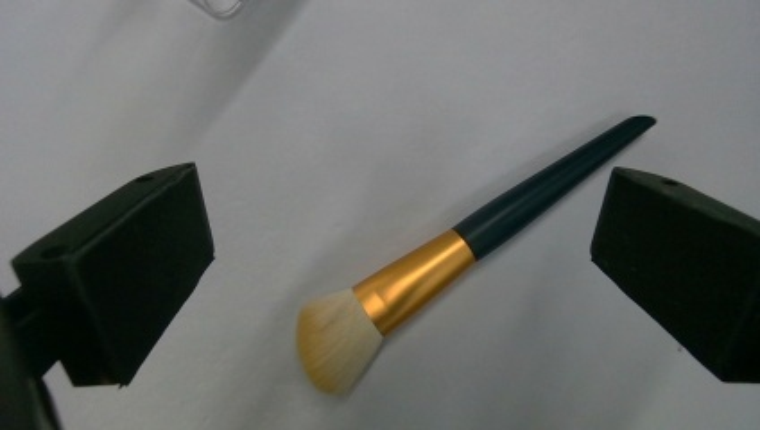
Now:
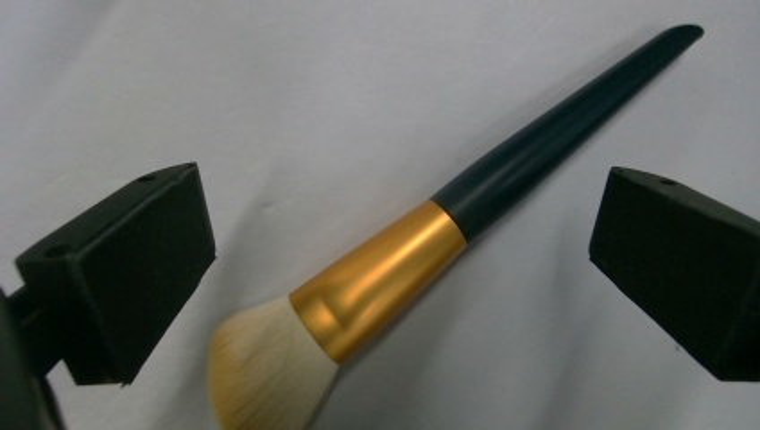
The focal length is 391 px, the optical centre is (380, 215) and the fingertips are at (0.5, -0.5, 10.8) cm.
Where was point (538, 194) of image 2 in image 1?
[532, 228]
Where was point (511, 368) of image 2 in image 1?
[507, 354]
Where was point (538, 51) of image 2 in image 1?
[536, 126]
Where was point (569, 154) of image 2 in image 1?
[554, 201]
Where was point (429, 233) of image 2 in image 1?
[450, 251]
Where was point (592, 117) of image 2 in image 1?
[572, 176]
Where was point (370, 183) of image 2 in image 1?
[409, 214]
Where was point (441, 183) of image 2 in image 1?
[461, 217]
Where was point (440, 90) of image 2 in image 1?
[462, 151]
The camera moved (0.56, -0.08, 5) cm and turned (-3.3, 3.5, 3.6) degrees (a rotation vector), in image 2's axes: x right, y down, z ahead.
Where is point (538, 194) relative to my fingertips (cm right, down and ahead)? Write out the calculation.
Same point in image 1: (532, 228)
Lens distortion: small
Corrected for the turn = (532, 228) rotated by (3.3, -3.5, -3.6) degrees = (505, 197)
Disparity in x = 505 - 538 = -33 px
Pixels from centre = 505 - 380 = 125 px
Depth = (focal length * move right - pixels from centre * move ahead) / disparity = (391 * 0.56 - 125 * 5) / (-33) = (218.96 - 625) / (-33) = -406.04 / (-33) = 12.3 cm
Right of the camera = (x - centre x) * depth / focal length = (538 - 380) * 12.3 / 391 = 5.0 cm
Down from the camera = (y - centre y) * depth / focal length = (194 - 215) * 12.3 / 391 = -0.7 cm
Offset = (right, down, depth) - fingertips = (5.0, -0.7, 12.3) - (0.5, -0.5, 10.8) = (4.5, -0.2, 1.5) cm
Between the fingers? no
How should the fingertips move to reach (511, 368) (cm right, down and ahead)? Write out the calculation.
Same point in image 1: (507, 354)
Lens distortion: small
Corrected for the turn = (507, 354) rotated by (3.3, -3.5, -3.6) degrees = (487, 320)
Disparity in y = 320 - 368 = -48 px
Pixels from centre = 320 - 215 = 105 px
Depth = (focal length * move down - pixels from centre * move ahead) / disparity = (391 * (-0.08) - 105 * 5) / (-48) = (-31.28 - 525) / (-48) = -556.28 / (-48) = 11.6 cm
Right of the camera = (x - centre x) * depth / focal length = (511 - 380) * 11.6 / 391 = 3.9 cm
Down from the camera = (y - centre y) * depth / focal length = (368 - 215) * 11.6 / 391 = 4.5 cm
Offset = (right, down, depth) - fingertips = (3.9, 4.5, 11.6) - (0.5, -0.5, 10.8) = (3.4, 5.0, 0.8) cm
Between the fingers? no
